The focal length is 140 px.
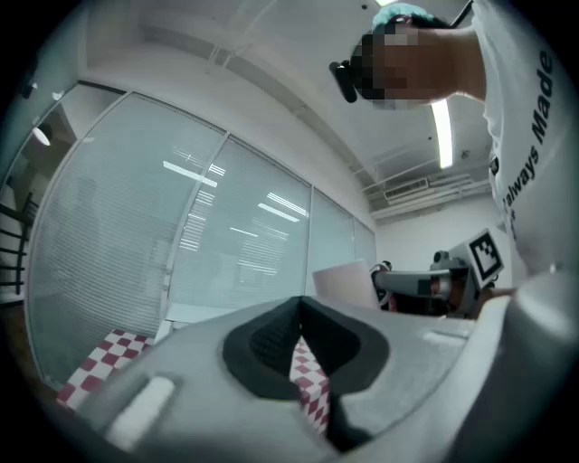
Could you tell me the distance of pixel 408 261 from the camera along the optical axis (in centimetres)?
233.5

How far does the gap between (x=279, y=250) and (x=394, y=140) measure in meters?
2.589

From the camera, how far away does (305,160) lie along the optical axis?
1.723 m

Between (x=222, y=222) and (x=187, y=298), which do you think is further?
(x=222, y=222)

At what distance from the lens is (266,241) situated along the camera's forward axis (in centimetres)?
116.9

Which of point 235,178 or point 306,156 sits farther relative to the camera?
point 306,156

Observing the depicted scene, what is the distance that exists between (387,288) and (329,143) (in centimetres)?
273.9

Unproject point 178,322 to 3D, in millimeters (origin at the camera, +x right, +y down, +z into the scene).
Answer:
(-709, 575, 609)

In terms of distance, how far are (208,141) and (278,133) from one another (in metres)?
0.895

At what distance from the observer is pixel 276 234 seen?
49.07 inches

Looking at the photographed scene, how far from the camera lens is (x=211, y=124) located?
965 millimetres

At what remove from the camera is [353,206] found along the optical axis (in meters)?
2.404

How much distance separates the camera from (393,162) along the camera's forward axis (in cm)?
214.5

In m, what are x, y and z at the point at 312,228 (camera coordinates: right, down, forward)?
(0.240, -0.027, 1.578)

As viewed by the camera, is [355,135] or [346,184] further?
[346,184]

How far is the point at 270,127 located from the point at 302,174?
727 millimetres

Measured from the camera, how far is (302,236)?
145.7 centimetres

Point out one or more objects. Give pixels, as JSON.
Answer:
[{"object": "cup", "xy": [344, 282]}]
